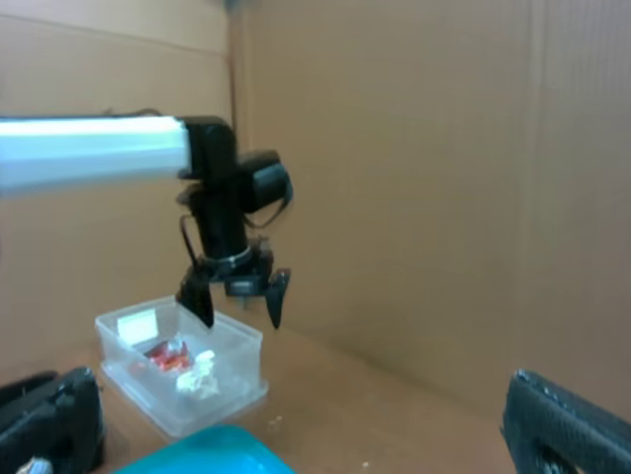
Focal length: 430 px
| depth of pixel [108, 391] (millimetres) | 752 |
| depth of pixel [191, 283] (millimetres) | 530 |
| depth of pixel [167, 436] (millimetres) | 632 |
